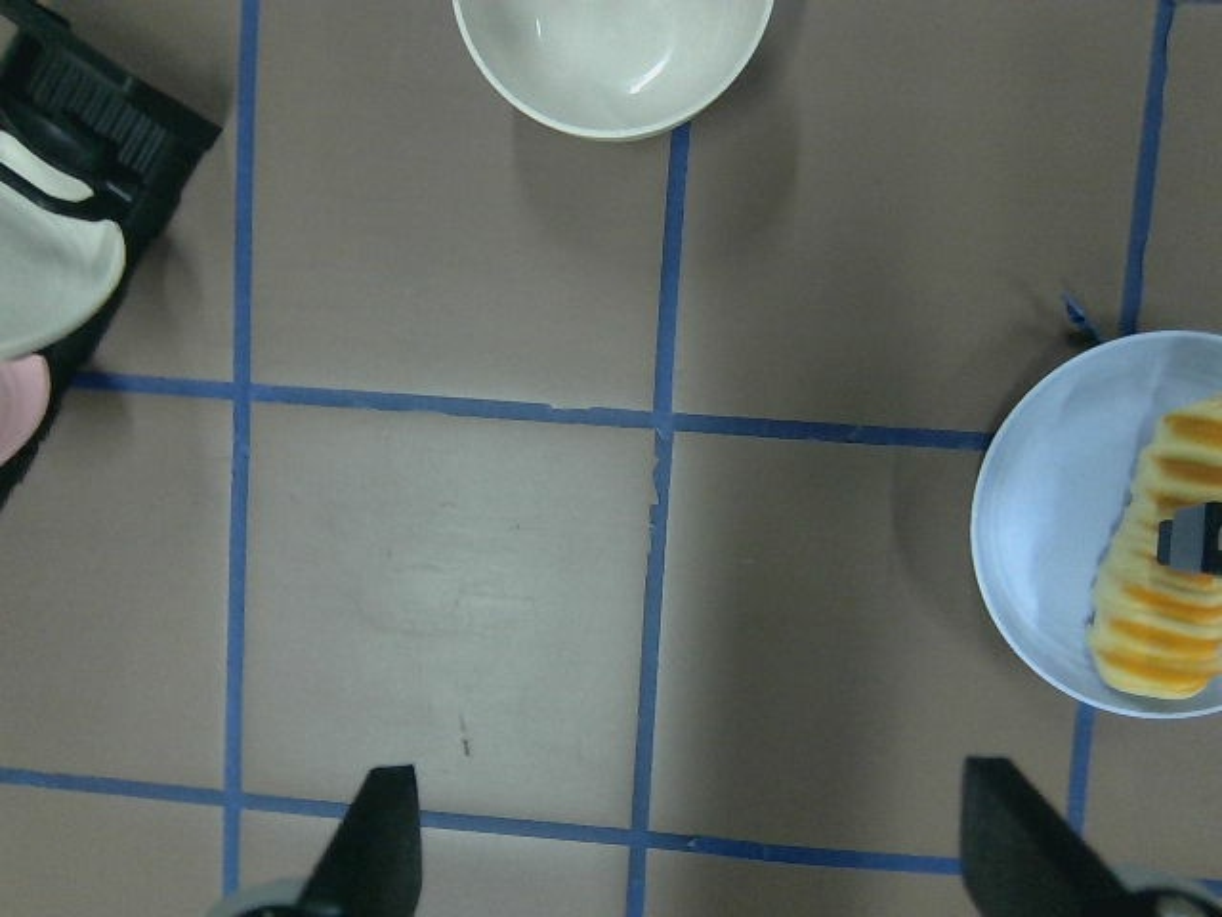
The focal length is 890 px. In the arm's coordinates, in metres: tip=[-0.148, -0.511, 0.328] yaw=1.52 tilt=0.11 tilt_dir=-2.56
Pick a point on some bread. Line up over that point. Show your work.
Bread: pixel (1156, 629)
Where the gripper would land: (682, 549)
Offset right in the picture ≈ 0.232 m
Offset up in the picture ≈ -0.038 m
Picture right, in the arm's axes = (cos(yaw), sin(yaw)) = (cos(1.52), sin(1.52)) = (0.051, 0.999)
Picture up, in the arm's axes = (-sin(yaw), cos(yaw)) = (-0.999, 0.051)
Move = offset right × picture right + offset up × picture up = 0.232 × (0.051, 0.999) + (-0.038) × (-0.999, 0.051) = (0.050, 0.230) m
New position = tip + move = (-0.148, -0.511) + (0.050, 0.230) = (-0.098, -0.281) m
Length of the move = √(0.050² + 0.230²) = 0.235 m
Lined up already (within 0.02 m)? 0.235 ≥ 0.02, so no
